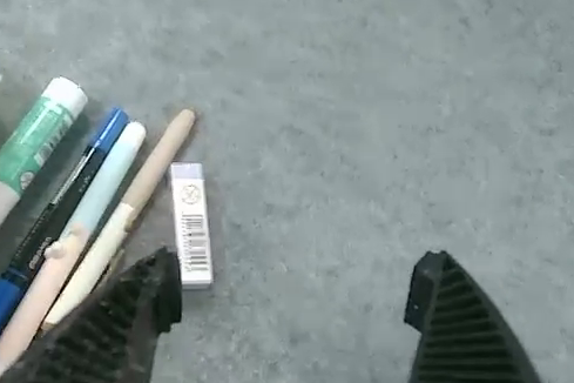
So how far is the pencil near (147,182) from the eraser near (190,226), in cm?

It's about 3 cm.

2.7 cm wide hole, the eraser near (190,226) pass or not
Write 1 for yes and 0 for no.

1

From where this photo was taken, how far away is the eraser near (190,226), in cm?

The camera is 25 cm from the eraser near (190,226).

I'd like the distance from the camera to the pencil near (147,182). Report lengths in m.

I'd say 0.26 m.

